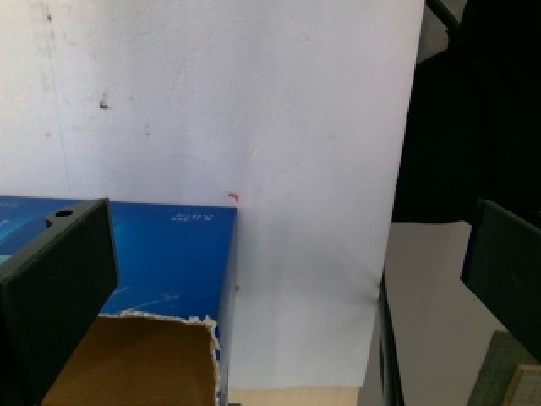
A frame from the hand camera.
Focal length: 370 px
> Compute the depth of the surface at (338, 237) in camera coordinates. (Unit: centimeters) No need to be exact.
I'd estimate 35 cm.
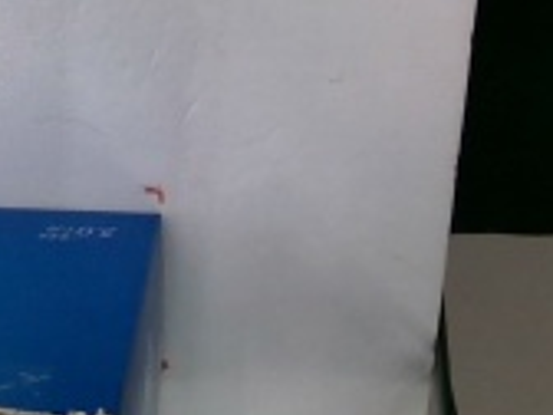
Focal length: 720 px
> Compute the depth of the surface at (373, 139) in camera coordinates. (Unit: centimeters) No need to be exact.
I'd estimate 35 cm.
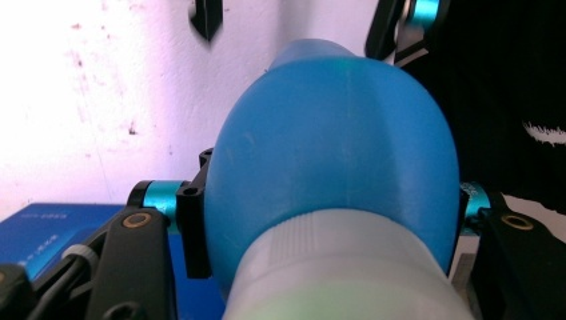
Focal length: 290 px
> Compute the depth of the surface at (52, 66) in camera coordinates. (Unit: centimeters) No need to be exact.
I'd estimate 27 cm.
